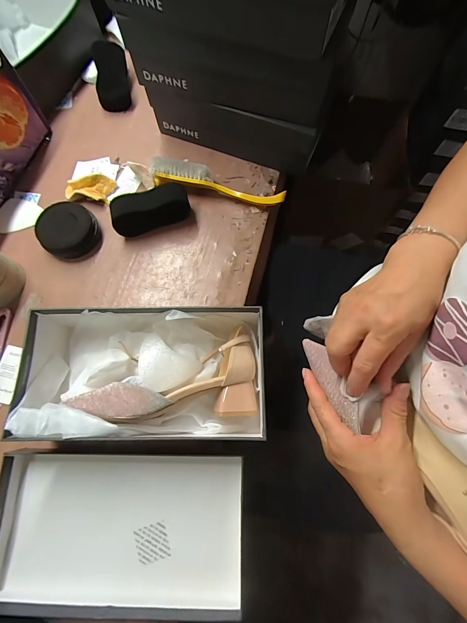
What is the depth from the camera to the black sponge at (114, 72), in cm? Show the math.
Edge pixels: (107, 40), (115, 113)
Actual size across the line of sight ~ 14.7 cm
Apparent size = sqrt((115 - 107)**2 + (113 - 40)**2) = 73 px
Focal length ~ 300 px
Depth = focal length * actual size / apparent size = 300 * 14.7 / 73 = 60.4 cm
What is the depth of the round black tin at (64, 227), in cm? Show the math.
Edge pixels: (34, 231), (102, 231)
Actual size across the line of sight ~ 11.2 cm
Apparent size = 102 - 34 = 68 px
Depth = focal length * actual size / apparent size = 300 * 11.2 / 68 = 49.4 cm
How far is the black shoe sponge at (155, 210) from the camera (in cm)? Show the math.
Edge pixels: (111, 220), (188, 198)
Actual size across the line of sight ~ 13.3 cm
Apparent size = sqrt((188 - 111)**2 + (220 - 198)**2) = 80 px
Depth = focal length * actual size / apparent size = 300 * 13.3 / 80 = 49.9 cm
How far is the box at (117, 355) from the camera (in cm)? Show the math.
Edge pixels: (18, 373), (264, 373)
Actual size across the line of sight ~ 32.8 cm
Apparent size = 264 - 18 = 246 px
Depth = focal length * actual size / apparent size = 300 * 32.8 / 246 = 40.0 cm
